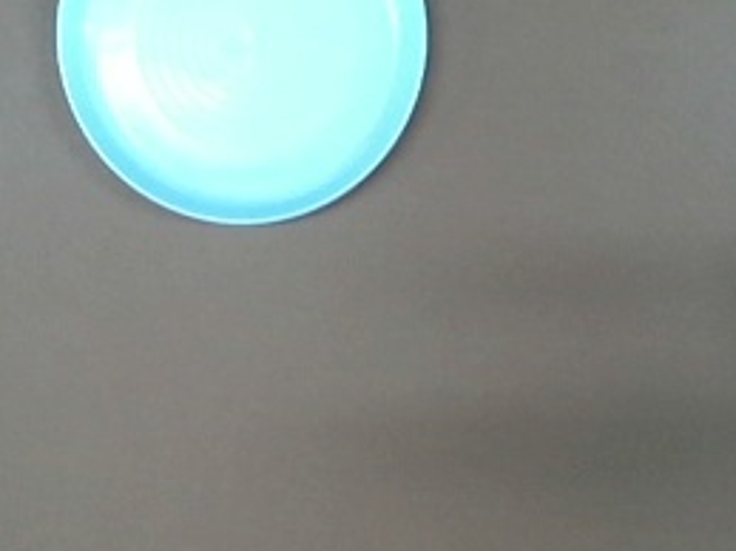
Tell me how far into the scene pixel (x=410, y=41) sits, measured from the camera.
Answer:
~22.1 inches
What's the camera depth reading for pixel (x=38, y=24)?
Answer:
~22.2 inches
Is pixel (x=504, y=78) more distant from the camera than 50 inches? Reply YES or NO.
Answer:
NO
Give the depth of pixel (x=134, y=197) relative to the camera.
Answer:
~22.6 inches
